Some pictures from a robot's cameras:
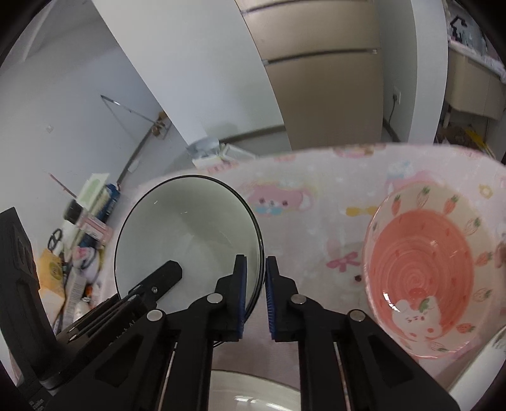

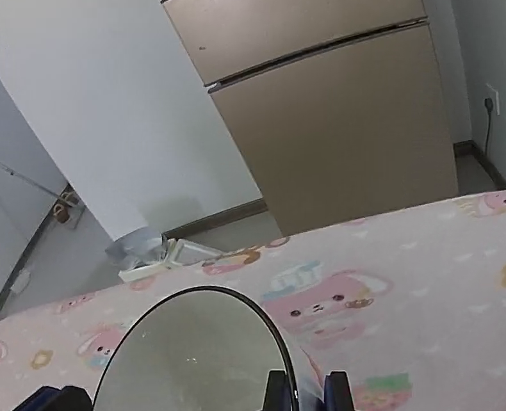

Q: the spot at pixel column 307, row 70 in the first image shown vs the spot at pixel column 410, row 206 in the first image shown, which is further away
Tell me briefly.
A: I'd go with the spot at pixel column 307, row 70 in the first image shown.
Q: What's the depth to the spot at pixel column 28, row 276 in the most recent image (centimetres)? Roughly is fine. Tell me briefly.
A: The depth is 239 cm.
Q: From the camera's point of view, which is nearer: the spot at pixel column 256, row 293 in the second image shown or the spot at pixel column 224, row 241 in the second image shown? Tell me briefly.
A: The spot at pixel column 256, row 293 in the second image shown is nearer.
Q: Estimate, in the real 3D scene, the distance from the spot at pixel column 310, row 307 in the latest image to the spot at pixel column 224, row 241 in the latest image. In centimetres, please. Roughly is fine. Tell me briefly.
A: It comes to 144 cm.
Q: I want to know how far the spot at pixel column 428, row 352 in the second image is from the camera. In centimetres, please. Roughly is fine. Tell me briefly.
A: It's roughly 18 cm from the lens.
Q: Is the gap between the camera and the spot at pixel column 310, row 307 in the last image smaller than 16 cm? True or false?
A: false
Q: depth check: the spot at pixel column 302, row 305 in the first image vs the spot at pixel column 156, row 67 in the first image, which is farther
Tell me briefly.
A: That's the spot at pixel column 156, row 67 in the first image.
